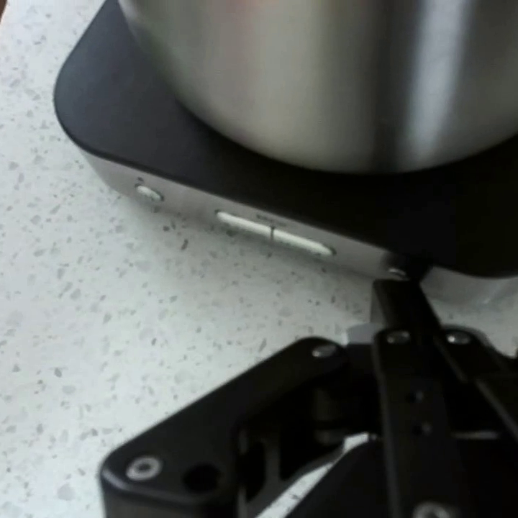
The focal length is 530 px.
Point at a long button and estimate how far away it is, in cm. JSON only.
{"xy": [286, 238], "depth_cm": 16.9}
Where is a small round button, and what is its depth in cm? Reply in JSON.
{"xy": [142, 189], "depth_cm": 17.7}
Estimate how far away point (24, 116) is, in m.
0.22
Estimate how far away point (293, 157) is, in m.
0.15
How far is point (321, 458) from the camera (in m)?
0.12
